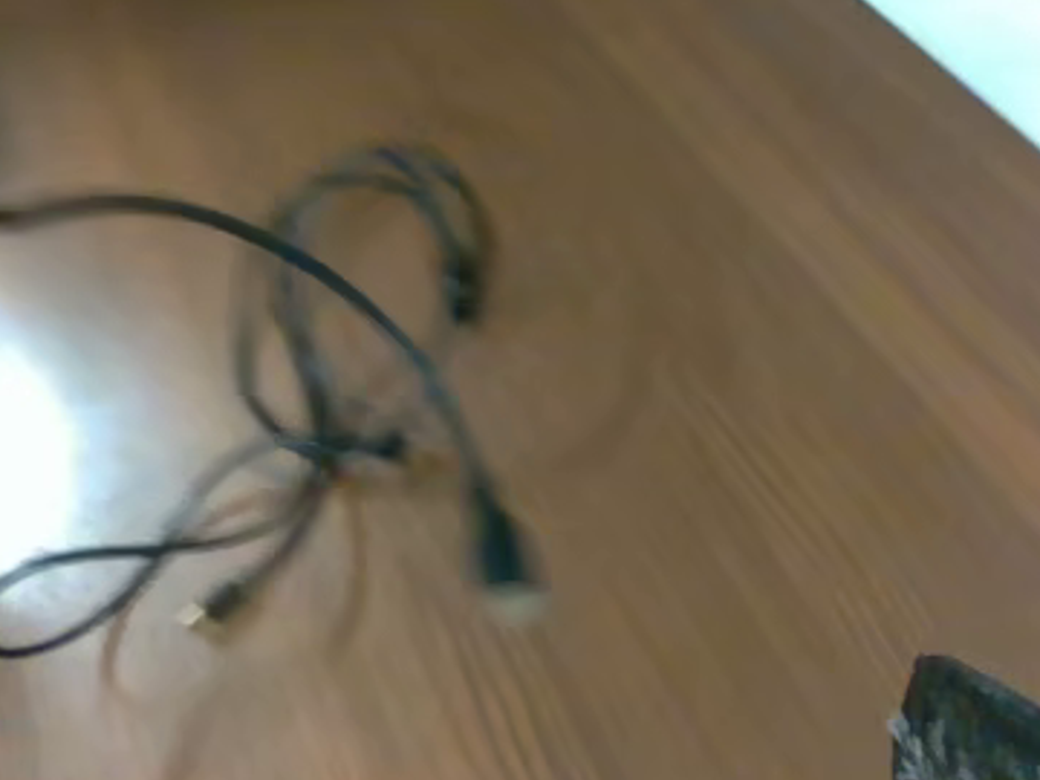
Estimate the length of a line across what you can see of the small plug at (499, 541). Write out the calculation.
Actual size ≈ 7.1 cm
Endpoints: (484, 489), (524, 622)
Apparent size = √((524 - 484)² + (622 - 489)²) = 139 px
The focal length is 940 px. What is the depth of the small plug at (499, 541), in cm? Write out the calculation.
Depth = focal length · actual size / apparent size = 940 · 7.1 / 139 = 48.0 cm
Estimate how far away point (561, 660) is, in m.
0.450
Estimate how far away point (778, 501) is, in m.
0.463
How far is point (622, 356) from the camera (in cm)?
51.7
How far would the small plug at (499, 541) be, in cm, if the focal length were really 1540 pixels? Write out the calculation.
Depth = focal length · actual size / apparent size = 1540 · 7.1 / 139 = 78.7 cm
